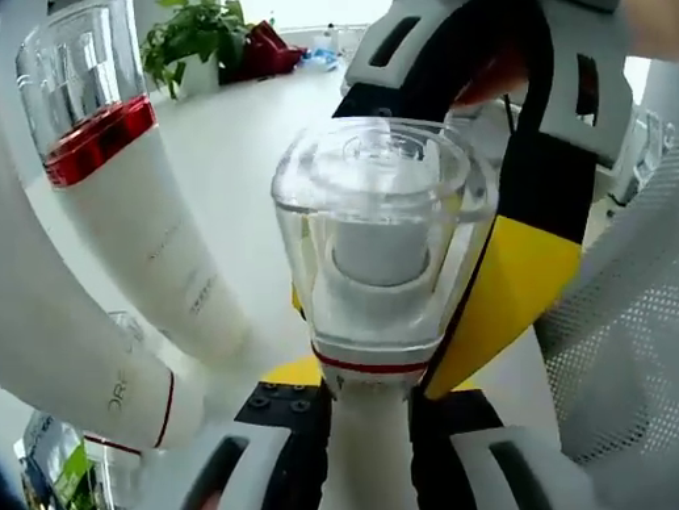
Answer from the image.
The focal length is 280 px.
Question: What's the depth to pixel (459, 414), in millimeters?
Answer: I'd say 67 mm.

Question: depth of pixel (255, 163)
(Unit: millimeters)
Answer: Its depth is about 285 mm.

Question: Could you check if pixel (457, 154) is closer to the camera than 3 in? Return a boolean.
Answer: True

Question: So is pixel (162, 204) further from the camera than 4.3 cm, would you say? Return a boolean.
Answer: True

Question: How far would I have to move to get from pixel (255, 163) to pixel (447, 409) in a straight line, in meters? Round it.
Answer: It comes to 0.29 m.

